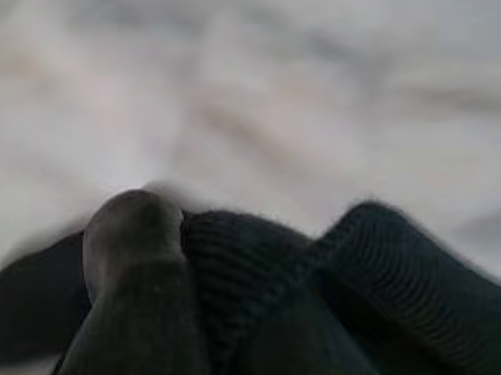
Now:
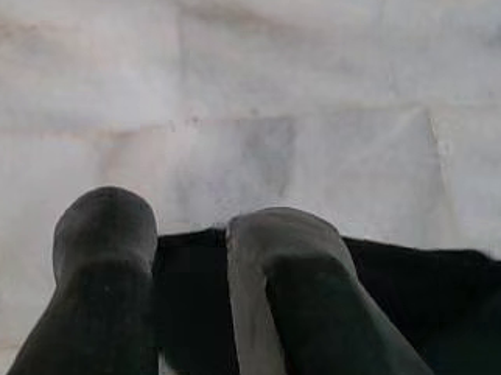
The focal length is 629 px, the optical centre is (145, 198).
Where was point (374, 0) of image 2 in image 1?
[365, 157]
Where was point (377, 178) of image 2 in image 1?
hidden
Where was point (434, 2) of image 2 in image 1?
[417, 178]
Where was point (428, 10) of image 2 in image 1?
[409, 182]
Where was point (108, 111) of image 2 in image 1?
[94, 173]
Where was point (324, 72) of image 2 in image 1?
[303, 206]
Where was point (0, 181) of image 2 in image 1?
out of view
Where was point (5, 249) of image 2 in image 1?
out of view
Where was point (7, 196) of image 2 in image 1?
out of view
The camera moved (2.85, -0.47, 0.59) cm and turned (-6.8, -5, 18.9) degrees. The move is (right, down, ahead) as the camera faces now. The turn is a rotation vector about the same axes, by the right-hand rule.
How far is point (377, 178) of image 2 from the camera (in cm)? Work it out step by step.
Match in image 1: hidden, so can't triangulate
Depth by eye: about 76.9 cm
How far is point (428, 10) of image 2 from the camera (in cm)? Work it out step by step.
Match in image 1: (409, 182)
Lens distortion: small
Corrected for the turn = (409, 182) rotated by (6.8, 5, -18.9) degrees = (447, 6)
Parallax in x = 447 - 428 = 19 px
Pixels from centre = 447 - 145 = 302 px
Depth = (focal length * move right - pixels from centre * move ahead) / parallax = (629 * 2.85 - 302 * 0.59) / 19 = (1792.65 - 178.18) / 19 = 1614.47 / 19 = 85.0 cm
